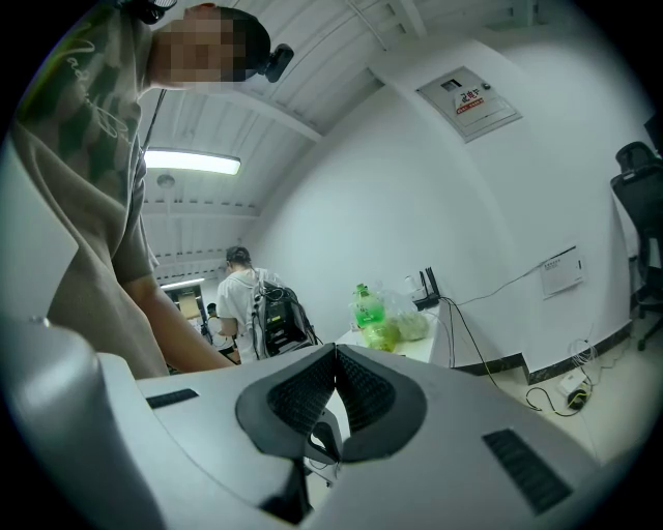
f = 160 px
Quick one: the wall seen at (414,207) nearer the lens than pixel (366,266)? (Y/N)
Y.
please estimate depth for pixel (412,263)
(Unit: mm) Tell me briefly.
In this image, the depth of pixel (412,263) is roughly 1119mm.
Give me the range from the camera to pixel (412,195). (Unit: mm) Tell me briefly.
The camera sees pixel (412,195) at a depth of 1047mm.
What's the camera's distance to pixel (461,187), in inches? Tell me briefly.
From the viewpoint of this photo, pixel (461,187) is 32.3in away.
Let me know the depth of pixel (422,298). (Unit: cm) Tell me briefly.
Relative to the camera, pixel (422,298) sits at a depth of 93.0cm.
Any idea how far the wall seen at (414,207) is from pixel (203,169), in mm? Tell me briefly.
The real-world distance between the wall seen at (414,207) and pixel (203,169) is approximately 1916mm.
